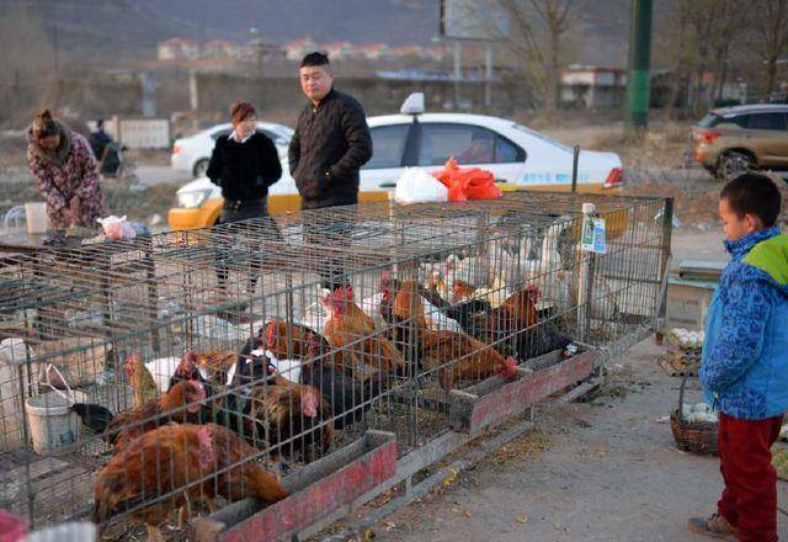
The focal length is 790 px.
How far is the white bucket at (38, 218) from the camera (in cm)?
609.4
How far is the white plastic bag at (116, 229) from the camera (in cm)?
486.7
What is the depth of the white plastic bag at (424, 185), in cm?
548.0
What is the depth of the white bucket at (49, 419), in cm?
366.8
